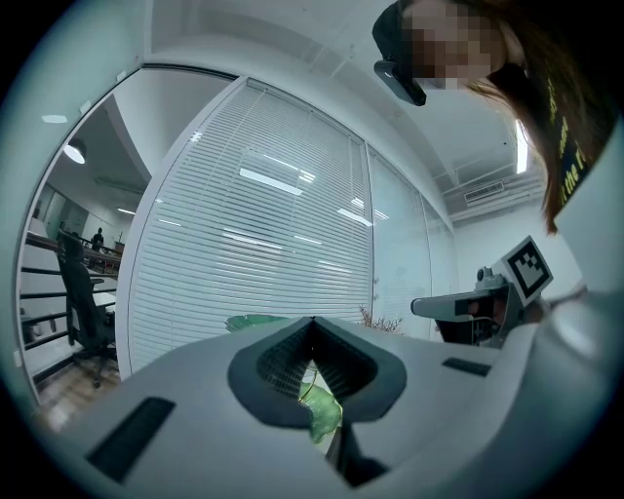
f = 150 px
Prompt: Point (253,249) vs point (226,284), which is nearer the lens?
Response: Point (226,284).

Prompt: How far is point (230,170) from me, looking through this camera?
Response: Roughly 53.2 cm.

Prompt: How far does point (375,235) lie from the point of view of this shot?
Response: Roughly 90.6 cm.

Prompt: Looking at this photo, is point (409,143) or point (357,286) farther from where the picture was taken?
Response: Point (409,143).

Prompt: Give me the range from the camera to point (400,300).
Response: Roughly 93.9 cm.

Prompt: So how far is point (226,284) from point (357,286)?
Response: Roughly 61.9 cm.

